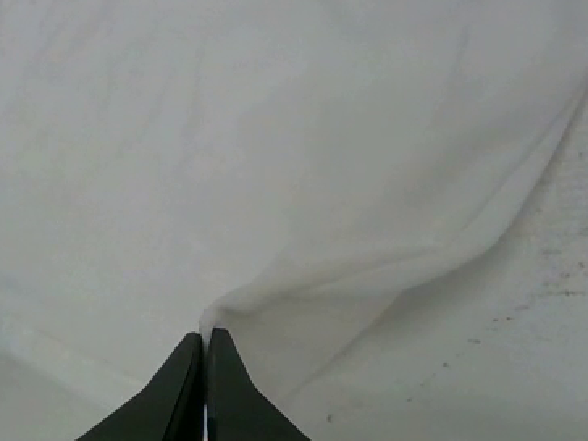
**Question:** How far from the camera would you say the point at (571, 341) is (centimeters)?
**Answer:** ~18.6cm.

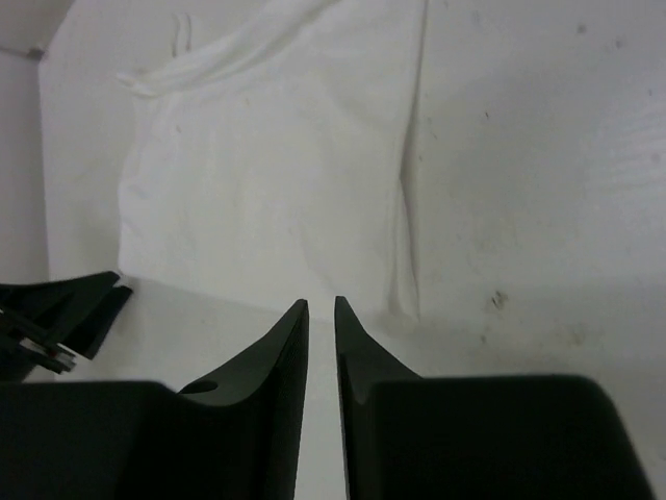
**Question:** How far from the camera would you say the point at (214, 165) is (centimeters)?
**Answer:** ~32.0cm.

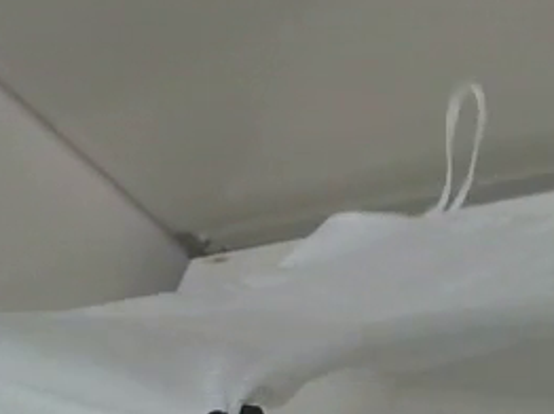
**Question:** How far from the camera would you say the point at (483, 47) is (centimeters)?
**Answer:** ~62.1cm.

